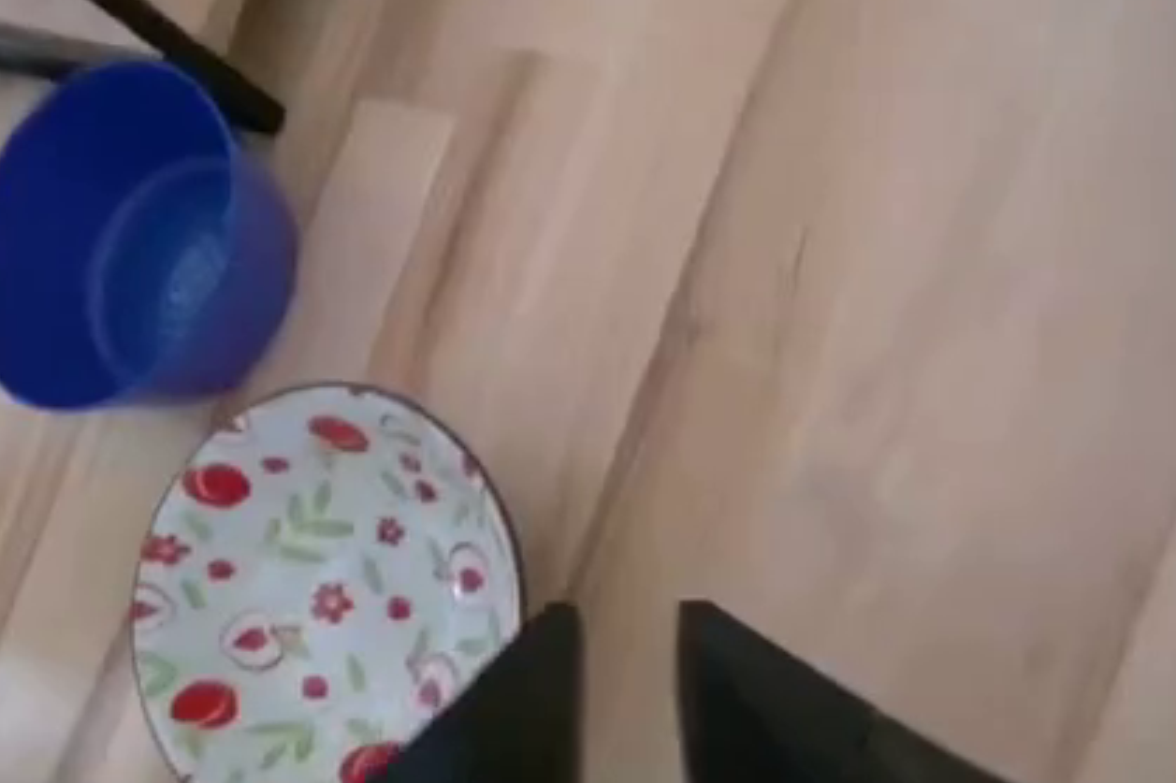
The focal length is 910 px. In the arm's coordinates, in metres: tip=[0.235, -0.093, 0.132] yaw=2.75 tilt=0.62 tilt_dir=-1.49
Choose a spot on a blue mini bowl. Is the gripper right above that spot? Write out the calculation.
Blue mini bowl: pixel (127, 237)
Where the gripper would land: (759, 661)
Error right in the image ≈ -0.223 m
Error up in the image ≈ 0.158 m
Image right, in the arm's axes = (cos(yaw), sin(yaw)) = (cos(2.75), sin(2.75)) = (-0.924, 0.382)
Image up, in the arm's axes = (-sin(yaw), cos(yaw)) = (-0.382, -0.924)
Move = error right · image right + error up · image up = -0.223 · (-0.924, 0.382) + 0.158 · (-0.382, -0.924) = (0.146, -0.231) m
Goal = tip + move = (0.235, -0.093) + (0.146, -0.231) = (0.381, -0.324) m
Length of the move = √(0.146² + (-0.231)²) = 0.273 m
Lined up (within 0.02 m)? 0.273 ≥ 0.02, so no
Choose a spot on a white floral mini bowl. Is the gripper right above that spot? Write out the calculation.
White floral mini bowl: pixel (321, 601)
Where the gripper would land: (759, 661)
Error right in the image ≈ -0.138 m
Error up in the image ≈ 0.020 m
Image right, in the arm's axes = (cos(yaw), sin(yaw)) = (cos(2.75), sin(2.75)) = (-0.924, 0.382)
Image up, in the arm's axes = (-sin(yaw), cos(yaw)) = (-0.382, -0.924)
Move = error right · image right + error up · image up = -0.138 · (-0.924, 0.382) + 0.020 · (-0.382, -0.924) = (0.120, -0.071) m
Goal = tip + move = (0.235, -0.093) + (0.120, -0.071) = (0.355, -0.164) m
Length of the move = √(0.120² + (-0.071)²) = 0.139 m
Lined up (within 0.02 m)? 0.139 ≥ 0.02, so no
